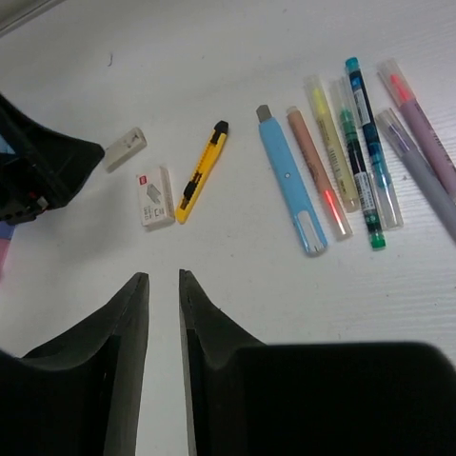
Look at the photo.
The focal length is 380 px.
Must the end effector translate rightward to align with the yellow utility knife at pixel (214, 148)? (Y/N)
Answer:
Y
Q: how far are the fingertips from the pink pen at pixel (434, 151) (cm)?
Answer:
23.1
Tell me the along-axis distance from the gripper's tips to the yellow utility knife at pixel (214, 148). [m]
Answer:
0.204
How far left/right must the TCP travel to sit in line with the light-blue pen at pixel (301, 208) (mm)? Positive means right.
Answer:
106
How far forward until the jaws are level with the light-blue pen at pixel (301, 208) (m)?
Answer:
0.126
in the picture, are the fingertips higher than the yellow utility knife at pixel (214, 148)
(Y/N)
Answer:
N
